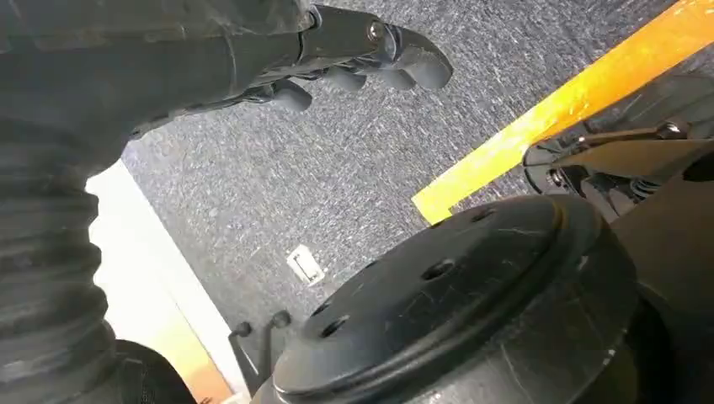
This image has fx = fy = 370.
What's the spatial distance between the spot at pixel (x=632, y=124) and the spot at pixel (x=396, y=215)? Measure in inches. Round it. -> 3 in
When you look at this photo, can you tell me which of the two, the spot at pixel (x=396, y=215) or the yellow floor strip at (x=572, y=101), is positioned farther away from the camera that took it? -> The spot at pixel (x=396, y=215)
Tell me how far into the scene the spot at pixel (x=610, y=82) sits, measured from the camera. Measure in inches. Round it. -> 5 in
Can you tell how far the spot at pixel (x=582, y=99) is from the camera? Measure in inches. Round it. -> 5 in
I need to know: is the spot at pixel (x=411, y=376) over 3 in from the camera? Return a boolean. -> False
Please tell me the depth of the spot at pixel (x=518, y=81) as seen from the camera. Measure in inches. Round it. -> 5 in
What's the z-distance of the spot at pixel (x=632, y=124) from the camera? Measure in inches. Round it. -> 5 in
